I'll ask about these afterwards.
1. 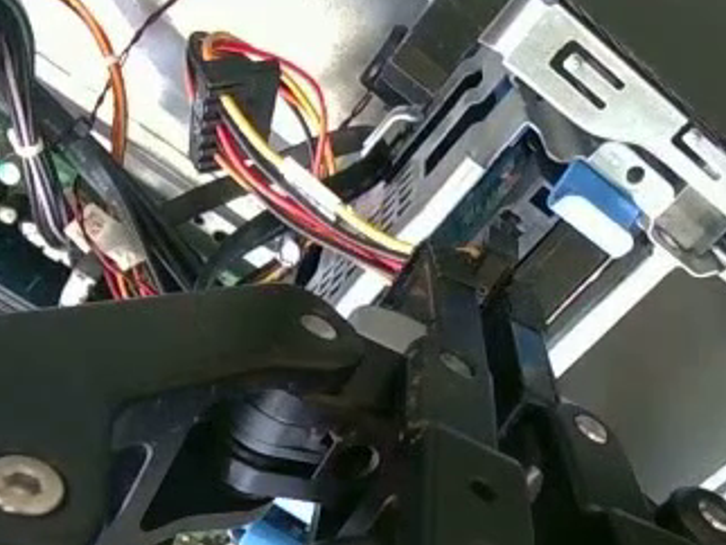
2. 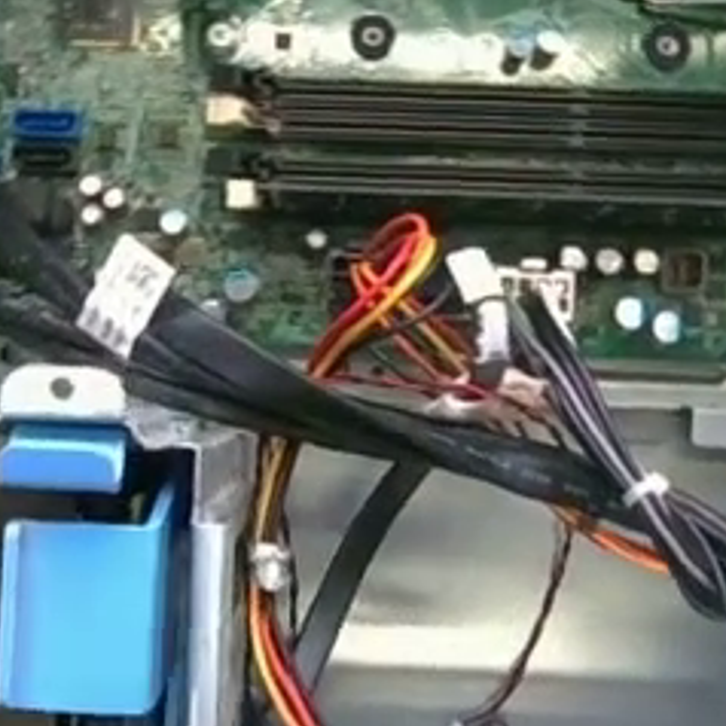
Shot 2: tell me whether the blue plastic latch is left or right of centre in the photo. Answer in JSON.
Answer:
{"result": "left"}
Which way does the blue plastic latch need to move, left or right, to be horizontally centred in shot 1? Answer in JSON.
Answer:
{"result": "left"}
